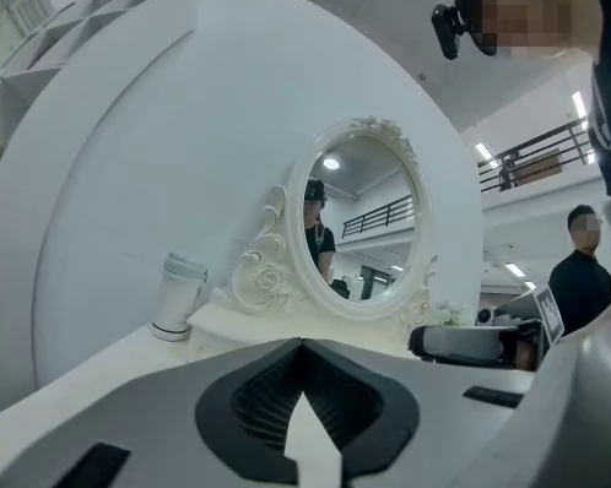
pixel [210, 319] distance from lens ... 302 mm
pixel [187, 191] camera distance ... 446 mm
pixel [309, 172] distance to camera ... 495 mm
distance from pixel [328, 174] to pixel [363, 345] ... 523 mm
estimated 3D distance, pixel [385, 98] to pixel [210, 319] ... 1129 mm
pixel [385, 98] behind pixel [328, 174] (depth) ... 178 mm
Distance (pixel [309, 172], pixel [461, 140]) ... 1337 mm
